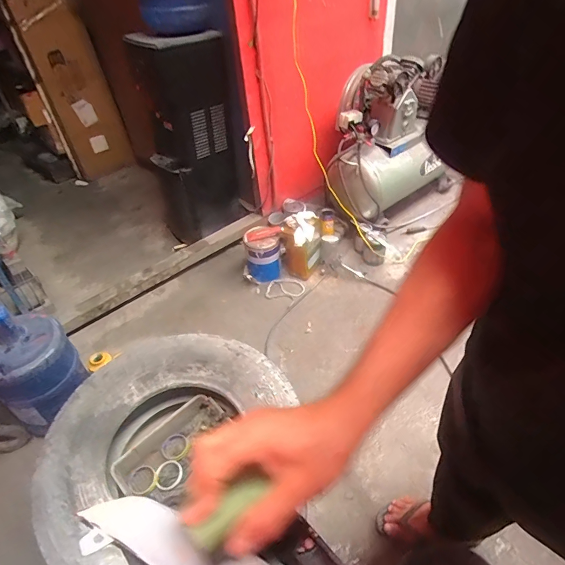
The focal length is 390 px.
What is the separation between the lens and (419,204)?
2.332 m

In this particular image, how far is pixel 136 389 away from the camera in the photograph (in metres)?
1.267

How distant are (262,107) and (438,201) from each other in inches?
47.90

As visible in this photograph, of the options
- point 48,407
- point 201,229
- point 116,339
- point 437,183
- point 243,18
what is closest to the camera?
point 48,407

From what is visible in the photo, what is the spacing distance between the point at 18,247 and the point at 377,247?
187.4 centimetres

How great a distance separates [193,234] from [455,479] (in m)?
1.619

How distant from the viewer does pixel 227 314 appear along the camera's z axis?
1.780 m

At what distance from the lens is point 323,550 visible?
0.369 m

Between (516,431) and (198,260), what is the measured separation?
1.742 meters

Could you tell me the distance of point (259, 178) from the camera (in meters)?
1.972

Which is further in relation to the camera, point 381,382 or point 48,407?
point 48,407

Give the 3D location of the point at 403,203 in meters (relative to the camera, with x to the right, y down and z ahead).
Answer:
(0.716, -0.466, 2.334)

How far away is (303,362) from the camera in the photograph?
1.546m

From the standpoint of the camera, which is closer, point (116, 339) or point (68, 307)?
point (116, 339)

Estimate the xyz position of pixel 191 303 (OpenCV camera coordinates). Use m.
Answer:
(-0.421, 0.096, 1.821)

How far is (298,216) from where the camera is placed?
1.841 meters

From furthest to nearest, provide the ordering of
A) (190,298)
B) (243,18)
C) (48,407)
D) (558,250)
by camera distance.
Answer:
(190,298)
(243,18)
(48,407)
(558,250)

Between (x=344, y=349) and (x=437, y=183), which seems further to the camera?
(x=437, y=183)

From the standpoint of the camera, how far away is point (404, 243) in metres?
2.055

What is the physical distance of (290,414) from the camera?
0.341 meters

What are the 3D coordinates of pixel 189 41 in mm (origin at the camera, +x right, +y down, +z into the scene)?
(-363, -945, 1541)

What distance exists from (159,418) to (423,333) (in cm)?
117.9

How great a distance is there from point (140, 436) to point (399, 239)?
1.543 meters
